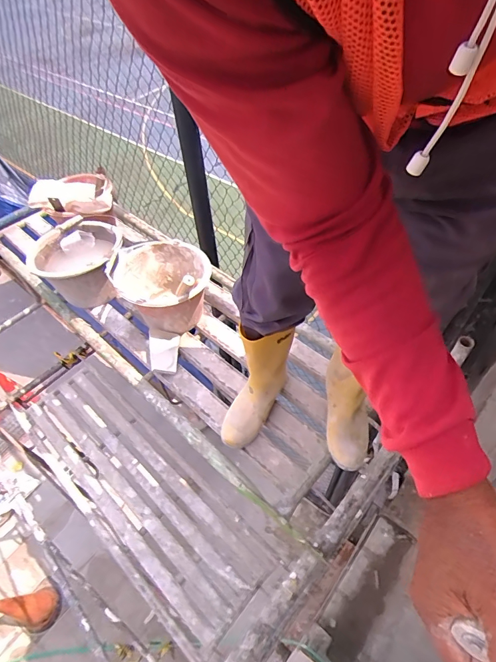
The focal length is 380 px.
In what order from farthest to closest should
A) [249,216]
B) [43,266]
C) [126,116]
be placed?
[126,116] → [43,266] → [249,216]

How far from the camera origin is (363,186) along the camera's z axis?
29.3cm

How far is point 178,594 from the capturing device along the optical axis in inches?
60.34

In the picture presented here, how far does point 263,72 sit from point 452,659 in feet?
1.269

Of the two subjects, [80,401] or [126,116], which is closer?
[126,116]

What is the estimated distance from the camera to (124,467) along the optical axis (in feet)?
6.069

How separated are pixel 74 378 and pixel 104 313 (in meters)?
1.137

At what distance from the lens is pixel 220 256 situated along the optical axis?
1922 mm

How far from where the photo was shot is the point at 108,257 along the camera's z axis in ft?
3.803

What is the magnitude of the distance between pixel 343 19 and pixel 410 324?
0.666 feet

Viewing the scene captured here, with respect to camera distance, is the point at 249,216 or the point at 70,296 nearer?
the point at 249,216

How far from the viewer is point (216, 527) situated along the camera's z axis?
1.672 metres

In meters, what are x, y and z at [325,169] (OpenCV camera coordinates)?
(0.056, -0.115, 0.269)

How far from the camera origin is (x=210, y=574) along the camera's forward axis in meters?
1.544

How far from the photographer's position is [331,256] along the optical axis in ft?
1.020

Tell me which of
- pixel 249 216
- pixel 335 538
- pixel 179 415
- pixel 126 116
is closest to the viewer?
pixel 249 216

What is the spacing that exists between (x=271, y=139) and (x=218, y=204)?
4.838 ft

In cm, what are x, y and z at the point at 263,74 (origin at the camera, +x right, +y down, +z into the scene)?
(0.9, -14.8, 21.8)

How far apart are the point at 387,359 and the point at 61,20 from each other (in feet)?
6.987

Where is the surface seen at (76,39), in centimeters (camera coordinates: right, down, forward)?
(-71.9, -122.5, 158.8)

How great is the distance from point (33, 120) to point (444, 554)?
2.886 m

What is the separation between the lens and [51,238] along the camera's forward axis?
128.8 centimetres

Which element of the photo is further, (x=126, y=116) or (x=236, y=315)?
(x=126, y=116)
